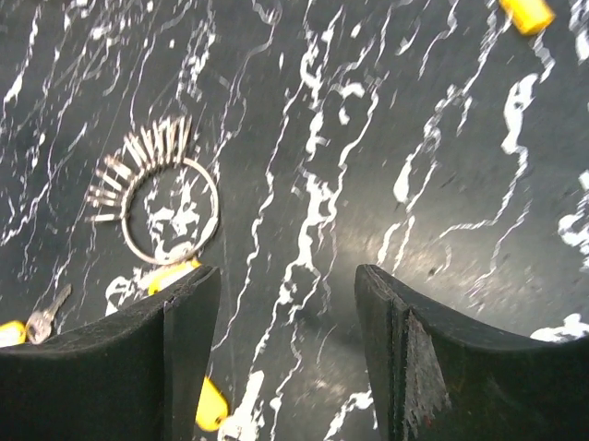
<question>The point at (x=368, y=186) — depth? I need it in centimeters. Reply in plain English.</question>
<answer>Approximately 24.5cm.</answer>
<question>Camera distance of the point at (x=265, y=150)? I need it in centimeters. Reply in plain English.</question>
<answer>I'd say 26.9cm.</answer>
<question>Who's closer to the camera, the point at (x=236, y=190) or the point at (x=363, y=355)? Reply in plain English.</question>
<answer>The point at (x=363, y=355) is closer to the camera.</answer>
